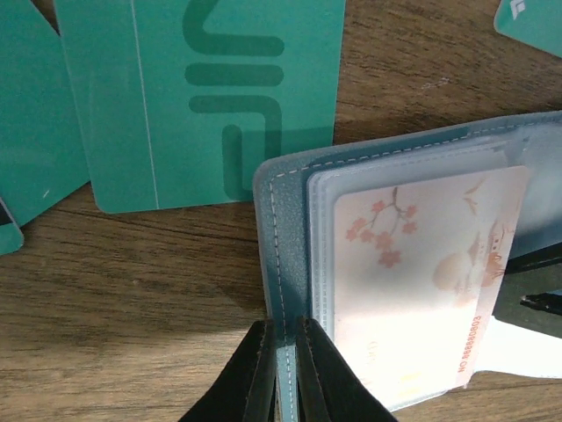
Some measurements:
[request] Would sliding the teal numbered card at pixel (x=44, y=169) rightward in the image start closing the horizontal gap to the teal VIP card at pixel (x=196, y=90)?
[1] no [2] yes
[reply] 2
[request] Ranking the objects by how close they appear to the image's bottom edge, closest first, does the teal numbered card at pixel (x=44, y=169) rank above the teal VIP card at pixel (x=196, y=90)?
[1] no [2] yes
[reply] 2
[request] After rotating the image 180 degrees, would the teal numbered card at pixel (x=44, y=169) be shown lower than the teal VIP card at pixel (x=196, y=90)?
[1] no [2] yes
[reply] 1
[request] Reading this image like a line of Arabic text, which would you reach first, the teal numbered card at pixel (x=44, y=169) or the teal VIP card at pixel (x=196, y=90)?
[1] the teal numbered card [2] the teal VIP card
[reply] 2
